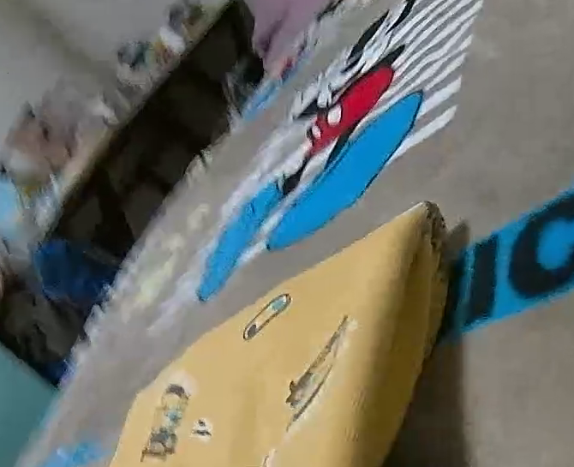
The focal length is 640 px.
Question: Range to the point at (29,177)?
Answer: Roughly 184.6 cm

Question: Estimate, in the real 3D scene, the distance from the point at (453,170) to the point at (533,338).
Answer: Roughly 9.4 cm

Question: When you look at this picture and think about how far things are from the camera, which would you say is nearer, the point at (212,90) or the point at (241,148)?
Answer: The point at (241,148)

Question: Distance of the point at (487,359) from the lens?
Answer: Roughly 13.4 cm

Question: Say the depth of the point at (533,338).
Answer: Roughly 12.6 cm

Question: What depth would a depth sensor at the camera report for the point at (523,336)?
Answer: Roughly 12.9 cm

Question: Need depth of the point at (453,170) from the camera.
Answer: Roughly 20.9 cm

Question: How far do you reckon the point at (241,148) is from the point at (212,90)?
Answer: Roughly 160.4 cm

